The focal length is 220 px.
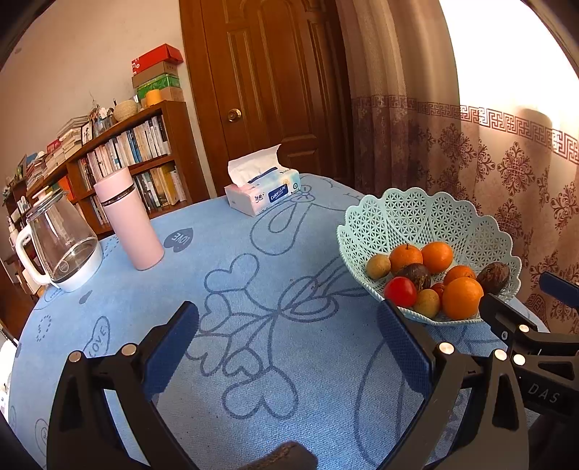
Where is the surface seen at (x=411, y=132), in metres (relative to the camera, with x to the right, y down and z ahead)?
(0.465, -0.398, 0.671)

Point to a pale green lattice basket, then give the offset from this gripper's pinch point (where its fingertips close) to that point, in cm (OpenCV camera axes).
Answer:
(416, 213), offset (18.0, -6.9, 14.0)

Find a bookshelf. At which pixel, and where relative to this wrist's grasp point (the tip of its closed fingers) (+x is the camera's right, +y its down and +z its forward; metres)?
[119, 163], offset (-0.910, -0.444, 0.776)

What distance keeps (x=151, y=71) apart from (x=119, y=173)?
0.946m

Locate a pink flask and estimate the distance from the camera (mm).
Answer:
(129,221), 269 mm

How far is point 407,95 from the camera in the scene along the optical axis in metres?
0.581

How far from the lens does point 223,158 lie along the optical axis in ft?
3.666

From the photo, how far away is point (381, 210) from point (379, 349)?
7.06 inches

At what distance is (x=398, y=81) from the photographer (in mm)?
552

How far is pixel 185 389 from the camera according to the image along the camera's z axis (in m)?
0.149

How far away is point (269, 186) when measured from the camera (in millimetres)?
395

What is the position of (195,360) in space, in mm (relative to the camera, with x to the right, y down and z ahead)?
(-87, 116, 175)

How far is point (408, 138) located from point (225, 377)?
84.0cm

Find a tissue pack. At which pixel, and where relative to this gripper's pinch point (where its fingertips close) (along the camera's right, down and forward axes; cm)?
(262,188), offset (-4.3, -12.3, 25.6)

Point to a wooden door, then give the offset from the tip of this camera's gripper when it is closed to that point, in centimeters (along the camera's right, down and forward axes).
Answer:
(268,83), offset (-9.5, -81.2, 79.0)

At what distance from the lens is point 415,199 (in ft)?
0.886

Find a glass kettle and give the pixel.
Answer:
[62, 242]

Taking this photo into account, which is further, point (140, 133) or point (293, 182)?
point (140, 133)

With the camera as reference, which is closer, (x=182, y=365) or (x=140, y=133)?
(x=182, y=365)

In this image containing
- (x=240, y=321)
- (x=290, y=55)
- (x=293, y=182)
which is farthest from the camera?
(x=290, y=55)

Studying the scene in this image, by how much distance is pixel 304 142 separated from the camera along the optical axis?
3.597ft

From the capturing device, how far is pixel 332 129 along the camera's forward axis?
106.5 centimetres

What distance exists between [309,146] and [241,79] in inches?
20.25
